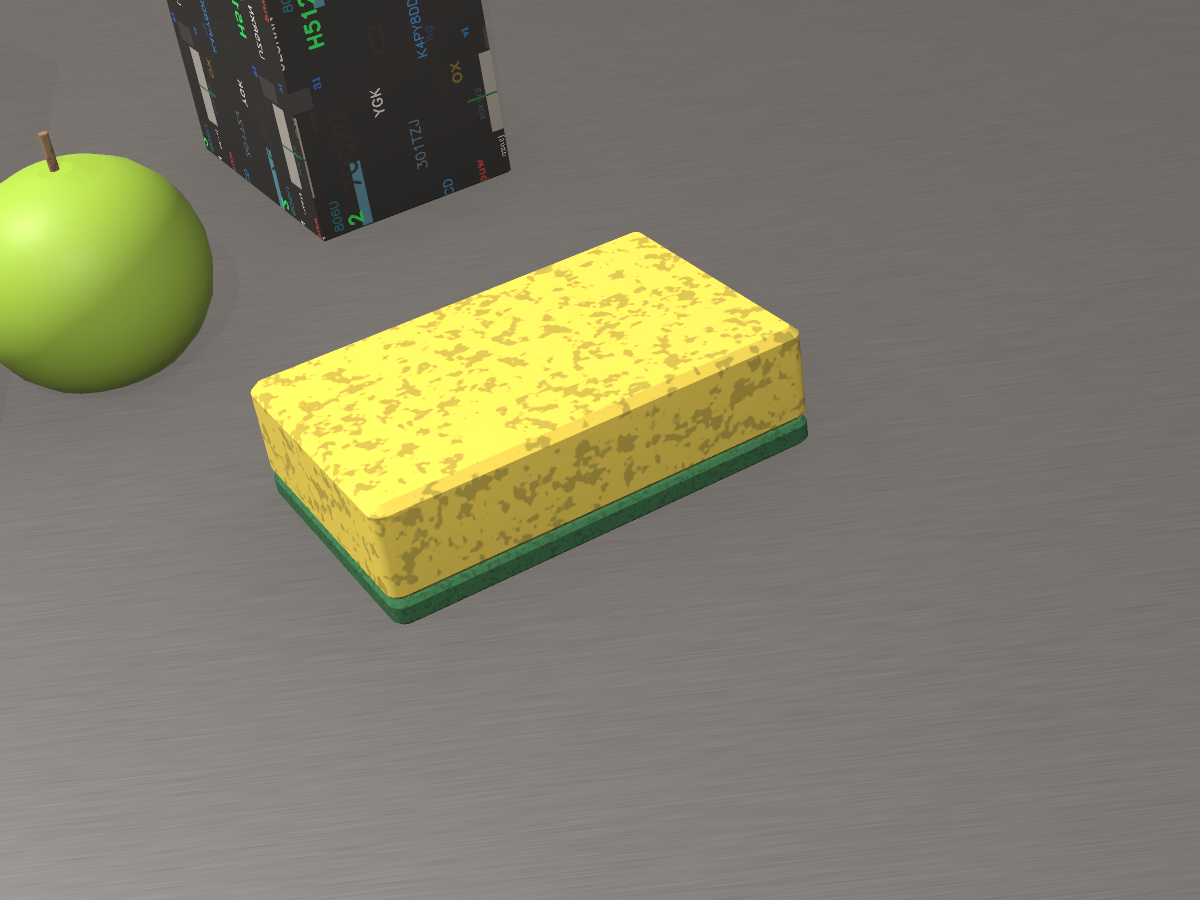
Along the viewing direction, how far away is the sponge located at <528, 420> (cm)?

40.5 centimeters.

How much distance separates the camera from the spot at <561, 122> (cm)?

Its depth is about 61.5 centimeters.

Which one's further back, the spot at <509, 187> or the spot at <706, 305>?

The spot at <509, 187>, it's more distant.

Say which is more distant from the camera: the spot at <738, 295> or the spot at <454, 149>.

It would be the spot at <454, 149>.

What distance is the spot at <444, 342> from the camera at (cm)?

43.9 centimeters.

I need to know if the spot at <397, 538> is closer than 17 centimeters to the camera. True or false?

False

